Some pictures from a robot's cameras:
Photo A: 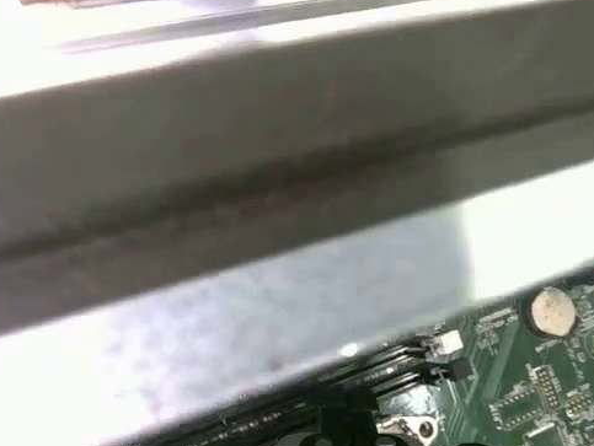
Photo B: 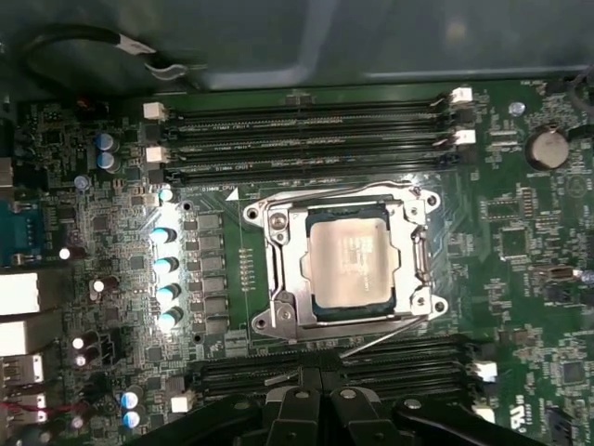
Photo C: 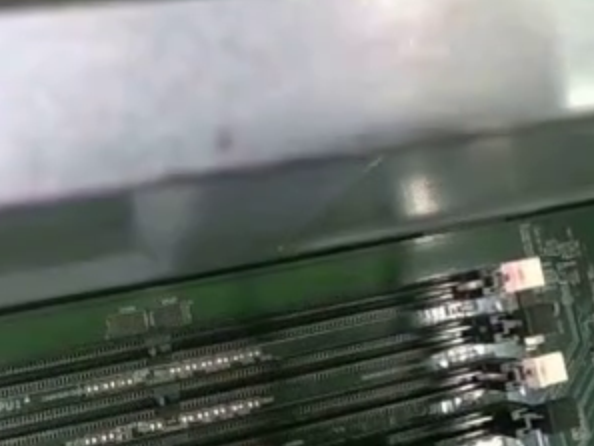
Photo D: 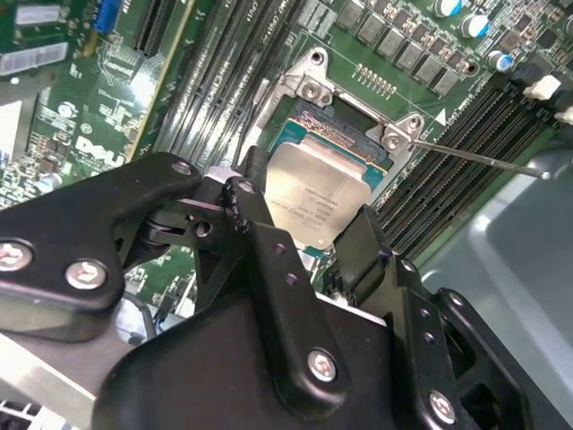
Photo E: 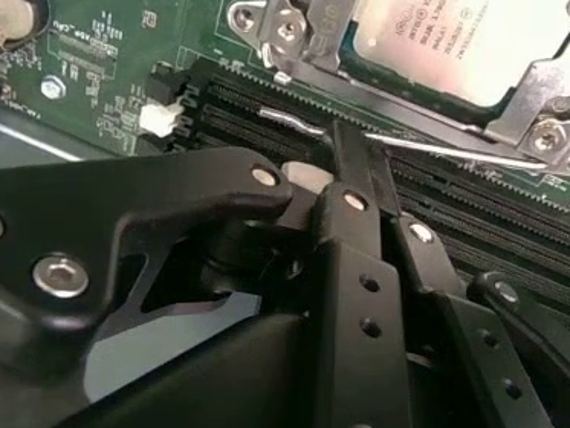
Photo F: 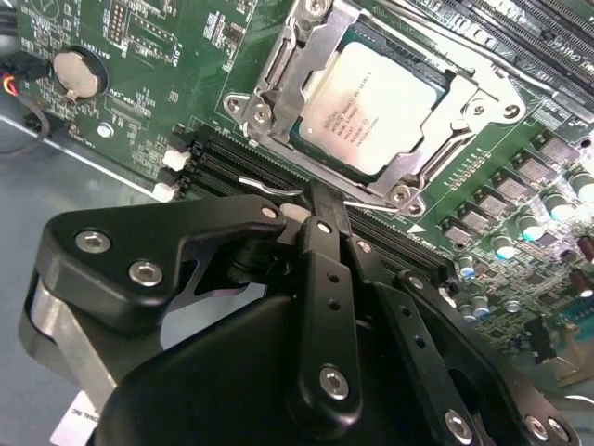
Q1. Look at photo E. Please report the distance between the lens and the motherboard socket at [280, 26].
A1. 15.0 cm.

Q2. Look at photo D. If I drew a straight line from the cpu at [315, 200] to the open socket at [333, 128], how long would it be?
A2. Best guess: 4.6 cm.

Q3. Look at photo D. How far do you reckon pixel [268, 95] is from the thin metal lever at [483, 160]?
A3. Roughly 9.7 cm in a straight line.

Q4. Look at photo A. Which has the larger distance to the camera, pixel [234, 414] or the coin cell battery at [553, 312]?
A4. The coin cell battery at [553, 312], I'd say.

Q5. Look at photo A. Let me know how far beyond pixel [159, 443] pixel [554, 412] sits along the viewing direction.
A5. by 2.9 cm

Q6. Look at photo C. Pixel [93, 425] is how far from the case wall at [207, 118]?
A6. Somewhere around 15.2 cm.

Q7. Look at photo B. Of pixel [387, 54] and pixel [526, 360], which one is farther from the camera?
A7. Farther: pixel [526, 360]

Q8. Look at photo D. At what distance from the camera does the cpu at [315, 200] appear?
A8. The depth is 14.4 cm.

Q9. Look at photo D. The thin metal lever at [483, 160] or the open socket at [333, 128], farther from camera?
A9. I'd go with the open socket.

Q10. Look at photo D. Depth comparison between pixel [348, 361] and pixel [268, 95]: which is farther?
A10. Pixel [268, 95], I'd say.

